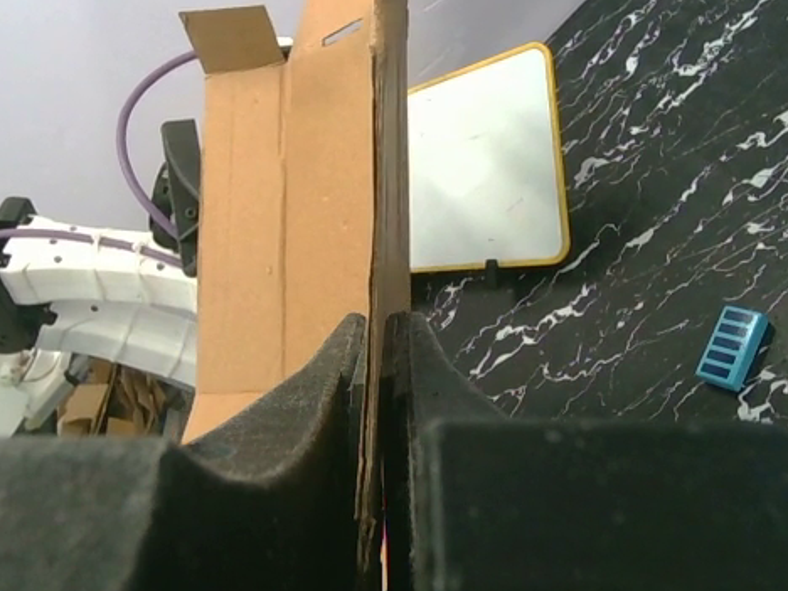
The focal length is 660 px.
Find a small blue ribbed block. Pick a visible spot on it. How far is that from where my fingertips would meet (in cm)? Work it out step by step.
Where the fingertips would meet: pixel (382, 323), depth ≈ 14.9 cm
Small blue ribbed block: pixel (733, 344), depth ≈ 47.1 cm
Ahead = object depth − fingertip depth = 47.1 − 14.9 = 32.2 cm
Right of the fingertips ≈ 23.3 cm
Down from the fingertips ≈ 5.2 cm
Distance = √(ahead² + right² + down²) = √(32.2² + 23.3² + 5.2²) = 40.1 cm
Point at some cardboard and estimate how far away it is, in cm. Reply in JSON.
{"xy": [303, 243], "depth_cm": 30.7}
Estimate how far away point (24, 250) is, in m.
0.548
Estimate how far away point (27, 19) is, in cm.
75.0
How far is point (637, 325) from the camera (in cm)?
55.5
